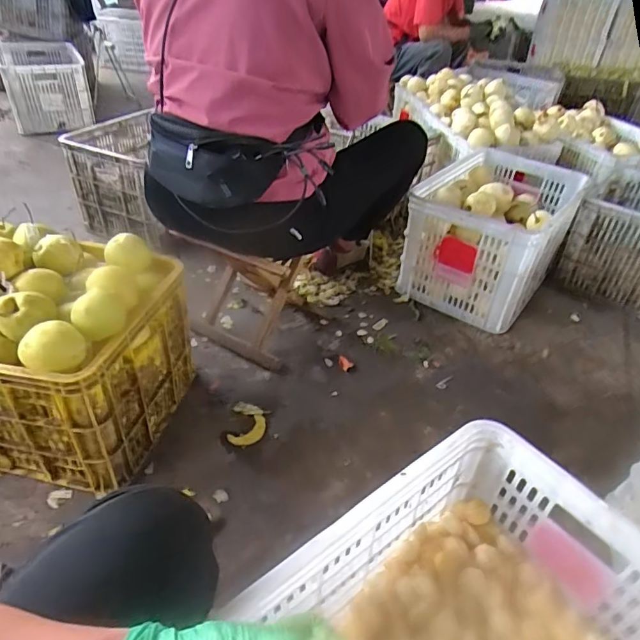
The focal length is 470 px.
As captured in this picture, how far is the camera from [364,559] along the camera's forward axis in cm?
60.3

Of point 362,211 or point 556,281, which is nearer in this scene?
point 362,211

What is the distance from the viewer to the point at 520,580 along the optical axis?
645 millimetres

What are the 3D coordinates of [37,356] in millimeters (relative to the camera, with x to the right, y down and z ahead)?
(-412, 53, 689)

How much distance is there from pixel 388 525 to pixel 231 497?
394 mm

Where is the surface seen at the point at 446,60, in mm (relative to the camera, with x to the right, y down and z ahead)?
(657, -1352, 2462)

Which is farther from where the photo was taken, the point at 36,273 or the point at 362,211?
the point at 362,211

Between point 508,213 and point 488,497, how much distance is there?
3.110ft

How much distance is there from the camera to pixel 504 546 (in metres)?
0.673

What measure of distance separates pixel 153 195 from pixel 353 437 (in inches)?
25.51

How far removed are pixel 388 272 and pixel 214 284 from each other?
55.5 centimetres

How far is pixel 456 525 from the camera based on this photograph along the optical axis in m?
0.678

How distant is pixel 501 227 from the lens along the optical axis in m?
1.186

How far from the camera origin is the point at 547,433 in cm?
110.0

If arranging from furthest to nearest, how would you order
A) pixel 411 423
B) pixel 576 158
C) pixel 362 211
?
pixel 576 158 > pixel 362 211 > pixel 411 423

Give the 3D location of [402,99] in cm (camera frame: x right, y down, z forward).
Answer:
(40.5, -108.2, 231.8)

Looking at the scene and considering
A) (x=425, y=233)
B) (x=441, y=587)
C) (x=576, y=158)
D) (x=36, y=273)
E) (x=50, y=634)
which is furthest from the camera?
(x=576, y=158)

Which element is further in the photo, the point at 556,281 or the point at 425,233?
the point at 556,281

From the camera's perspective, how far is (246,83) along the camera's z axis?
0.796 m

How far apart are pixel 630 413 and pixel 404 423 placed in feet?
1.725

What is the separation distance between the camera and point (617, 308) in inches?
57.63

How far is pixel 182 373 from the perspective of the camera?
41.60 inches

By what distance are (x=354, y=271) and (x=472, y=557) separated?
1.004m
